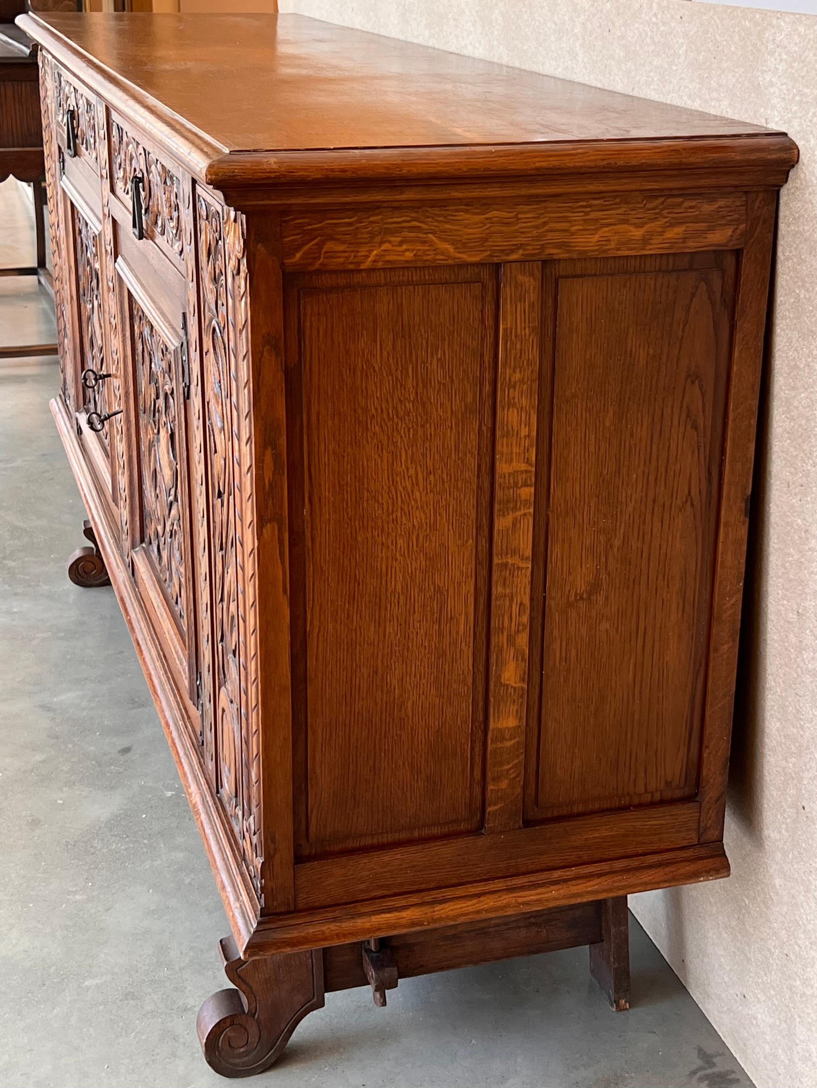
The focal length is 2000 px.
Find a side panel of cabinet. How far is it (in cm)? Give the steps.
Position in the image: (390, 548)
Endpoints: (386, 840), (395, 274)
Span in pixels = sqrt((395 - 386)^2 + (840 - 274)^2) = 566 px
Actual span: about 55.7 cm
Depth = focal length * actual span / span in pixels = 2000 * 55.7 / 566 = 196.8 cm
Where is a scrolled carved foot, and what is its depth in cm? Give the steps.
Position in the image: (258, 1009)
Endpoints: (209, 1065), (317, 949)
Span in pixels = sqrt((317 - 209)^2 + (1065 - 949)^2) = 158 px
Actual span: about 17.6 cm
Depth = focal length * actual span / span in pixels = 2000 * 17.6 / 158 = 222.8 cm
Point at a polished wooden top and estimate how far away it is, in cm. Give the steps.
Position in the image: (351, 90)
Endpoints: (20, 20), (759, 134)
Span in pixels = sqrt((759 - 20)^2 + (134 - 20)^2) = 748 px
Actual span: about 81.7 cm
Depth = focal length * actual span / span in pixels = 2000 * 81.7 / 748 = 218.4 cm
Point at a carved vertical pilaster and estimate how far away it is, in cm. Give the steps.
Position in the image: (234, 522)
Endpoints: (207, 196), (261, 898)
Span in pixels = sqrt((261 - 207)^2 + (898 - 196)^2) = 704 px
Actual span: about 70.4 cm
Depth = focal length * actual span / span in pixels = 2000 * 70.4 / 704 = 200.0 cm
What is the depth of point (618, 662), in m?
2.085
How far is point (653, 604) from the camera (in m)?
2.071
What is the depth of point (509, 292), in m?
1.905
